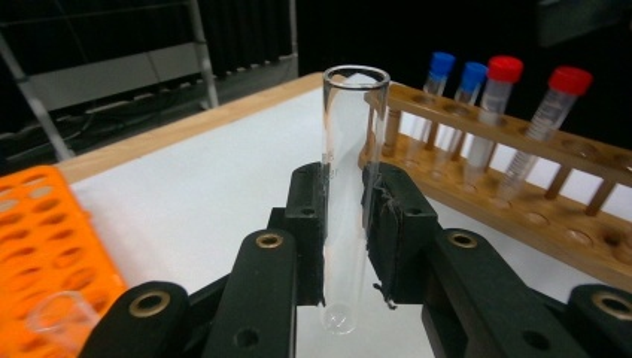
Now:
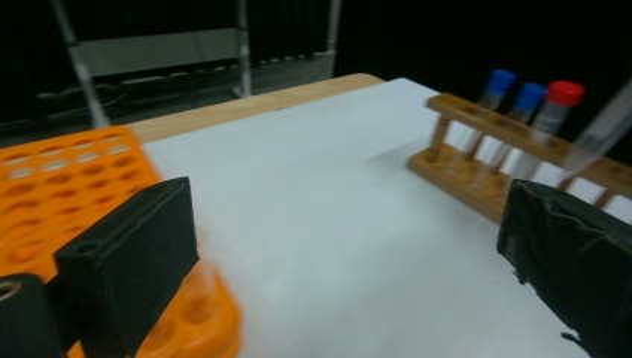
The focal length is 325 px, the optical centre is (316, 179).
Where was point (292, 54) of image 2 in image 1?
[258, 61]
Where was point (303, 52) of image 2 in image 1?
[268, 58]
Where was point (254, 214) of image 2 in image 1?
[204, 239]
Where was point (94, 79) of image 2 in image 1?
[51, 113]
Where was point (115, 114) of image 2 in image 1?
[80, 146]
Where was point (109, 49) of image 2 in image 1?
[63, 80]
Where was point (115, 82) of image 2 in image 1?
[77, 113]
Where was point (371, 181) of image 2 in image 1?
hidden
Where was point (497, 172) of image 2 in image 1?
[455, 158]
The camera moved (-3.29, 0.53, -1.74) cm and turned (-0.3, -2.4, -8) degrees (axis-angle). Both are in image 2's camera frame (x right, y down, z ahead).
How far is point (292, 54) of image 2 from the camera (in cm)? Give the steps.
Match in image 1: (258, 61)
Lens distortion: small
Corrected for the turn = (258, 61) rotated by (0.3, 2.4, 8) degrees = (289, 54)
Disparity in x = 289 − 292 = -3 px, too small to triangulate
Estimated depth ≈ 240.6 cm
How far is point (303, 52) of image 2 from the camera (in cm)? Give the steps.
Match in image 1: (268, 58)
Lens distortion: small
Corrected for the turn = (268, 58) rotated by (0.3, 2.4, 8) degrees = (299, 52)
Disparity in x = 299 − 303 = -4 px, too small to triangulate
Estimated depth ≈ 245.4 cm
